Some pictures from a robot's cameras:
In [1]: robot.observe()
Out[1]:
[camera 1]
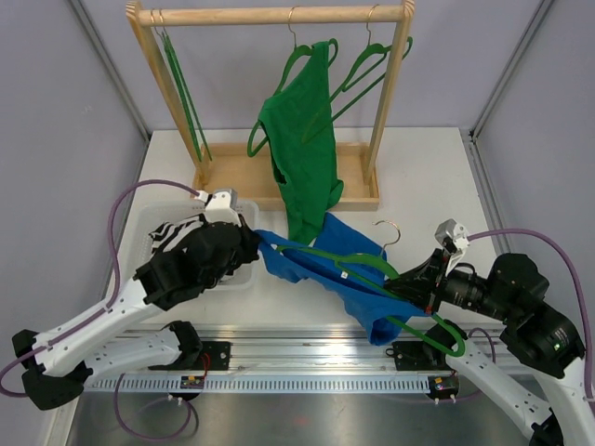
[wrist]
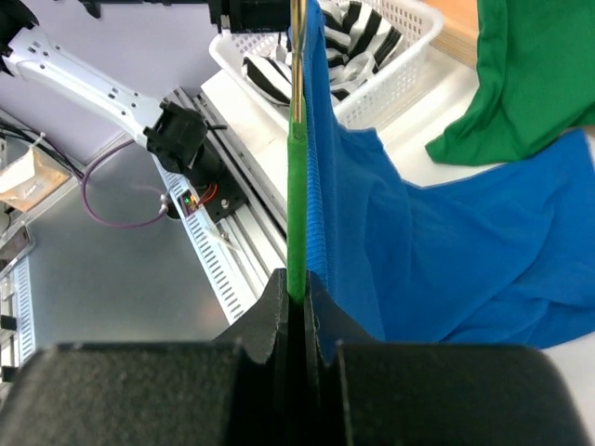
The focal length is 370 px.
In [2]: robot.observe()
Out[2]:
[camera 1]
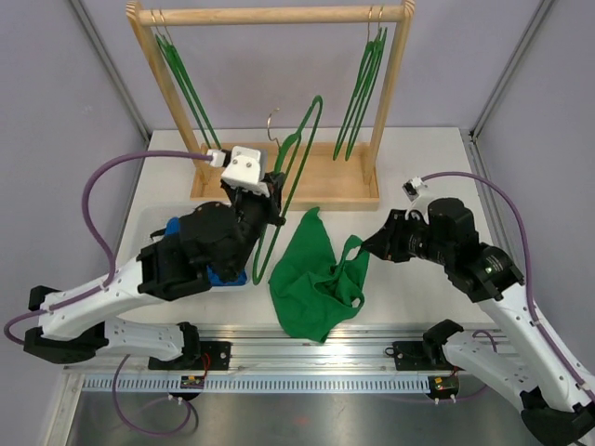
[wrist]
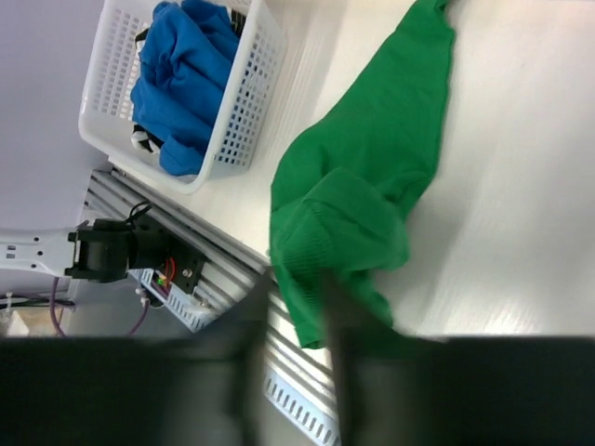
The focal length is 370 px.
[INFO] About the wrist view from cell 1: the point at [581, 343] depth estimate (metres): 0.354
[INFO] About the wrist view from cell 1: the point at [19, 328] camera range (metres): 0.669
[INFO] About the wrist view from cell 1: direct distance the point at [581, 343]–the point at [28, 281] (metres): 0.901
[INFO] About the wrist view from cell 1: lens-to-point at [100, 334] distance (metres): 0.589
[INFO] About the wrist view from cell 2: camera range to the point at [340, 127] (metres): 0.394
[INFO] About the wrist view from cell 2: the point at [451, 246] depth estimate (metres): 0.353
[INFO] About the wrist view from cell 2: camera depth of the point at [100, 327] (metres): 0.731
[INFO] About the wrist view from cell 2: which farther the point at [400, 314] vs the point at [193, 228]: point at [193, 228]
